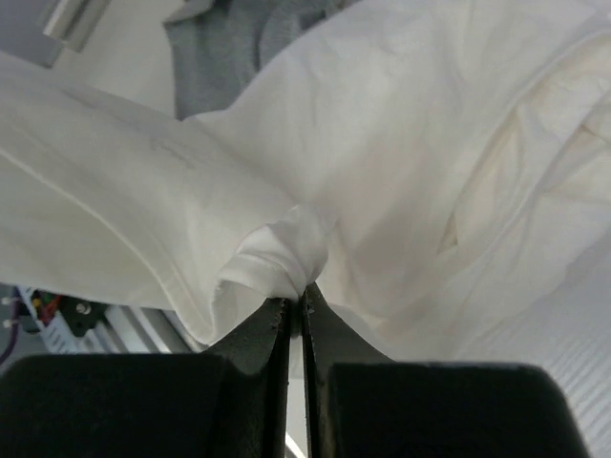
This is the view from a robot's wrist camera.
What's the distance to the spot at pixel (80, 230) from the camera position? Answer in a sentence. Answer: The distance between the lens and the spot at pixel (80, 230) is 21.4 cm.
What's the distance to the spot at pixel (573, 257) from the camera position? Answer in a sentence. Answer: The distance between the lens and the spot at pixel (573, 257) is 22.1 cm.
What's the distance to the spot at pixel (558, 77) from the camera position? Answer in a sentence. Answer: The distance between the lens and the spot at pixel (558, 77) is 20.3 cm.
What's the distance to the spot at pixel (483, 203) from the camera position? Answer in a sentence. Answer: The distance between the lens and the spot at pixel (483, 203) is 24.2 cm.
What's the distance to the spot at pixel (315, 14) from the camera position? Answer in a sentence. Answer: The distance between the lens and the spot at pixel (315, 14) is 28.4 cm.
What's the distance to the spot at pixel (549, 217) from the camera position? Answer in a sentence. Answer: The distance between the lens and the spot at pixel (549, 217) is 22.8 cm.
